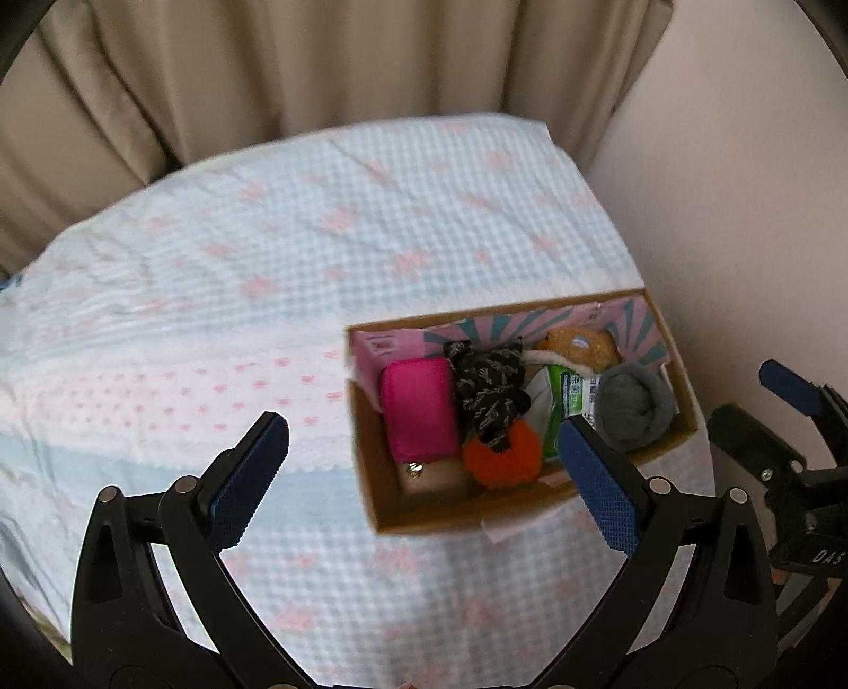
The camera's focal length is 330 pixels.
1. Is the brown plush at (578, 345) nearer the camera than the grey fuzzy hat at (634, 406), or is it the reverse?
The grey fuzzy hat.
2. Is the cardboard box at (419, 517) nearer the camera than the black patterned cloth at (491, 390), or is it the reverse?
The cardboard box.
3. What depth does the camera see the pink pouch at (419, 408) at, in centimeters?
~28.4 centimeters.
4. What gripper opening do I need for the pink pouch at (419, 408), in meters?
~0.067 meters.
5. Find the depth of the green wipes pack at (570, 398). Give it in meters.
~0.295 meters.
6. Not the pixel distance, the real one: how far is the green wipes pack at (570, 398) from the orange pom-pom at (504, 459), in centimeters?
~9.3 centimeters.
